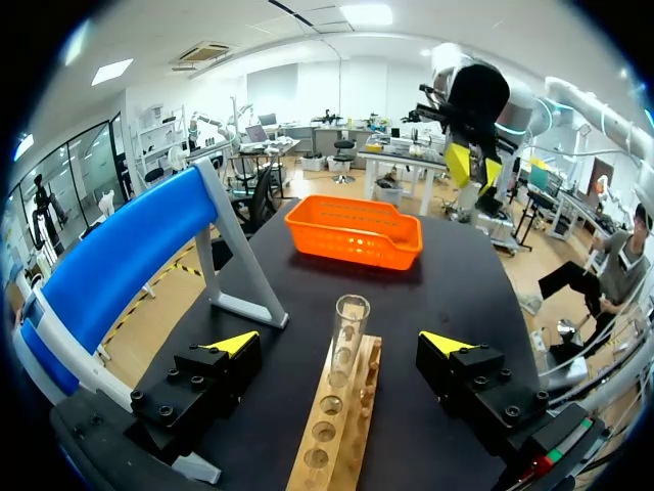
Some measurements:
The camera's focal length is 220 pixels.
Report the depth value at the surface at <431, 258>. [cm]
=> About 49.5 centimetres
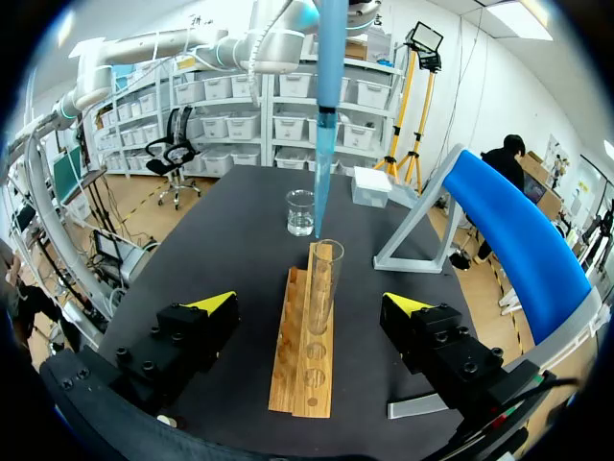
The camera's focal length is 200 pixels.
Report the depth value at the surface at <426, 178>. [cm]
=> About 227.2 centimetres
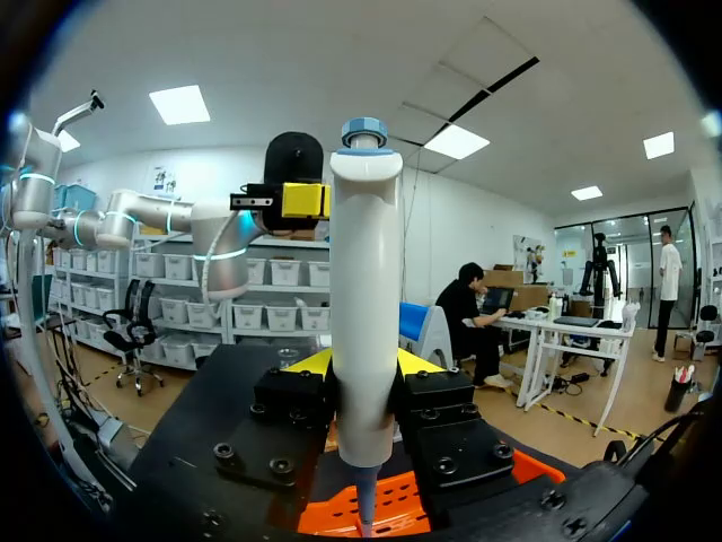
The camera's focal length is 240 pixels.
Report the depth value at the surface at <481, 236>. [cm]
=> About 358.1 centimetres
